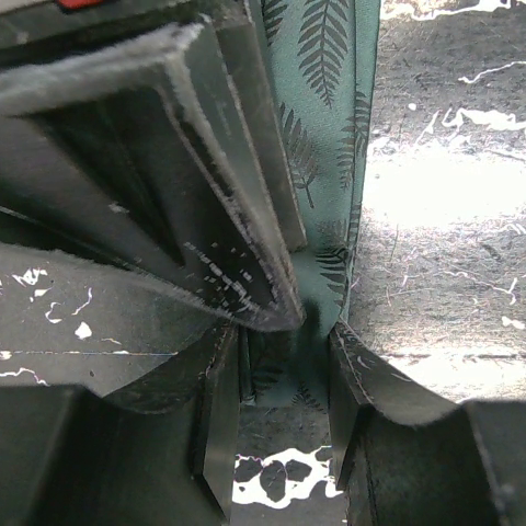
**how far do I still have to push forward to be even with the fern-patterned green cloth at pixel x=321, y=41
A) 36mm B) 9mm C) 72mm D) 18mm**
C)

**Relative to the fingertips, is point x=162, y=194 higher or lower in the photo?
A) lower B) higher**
B)

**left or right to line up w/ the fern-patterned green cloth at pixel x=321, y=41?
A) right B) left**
A)

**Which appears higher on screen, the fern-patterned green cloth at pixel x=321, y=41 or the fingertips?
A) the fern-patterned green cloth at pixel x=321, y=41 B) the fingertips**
A)

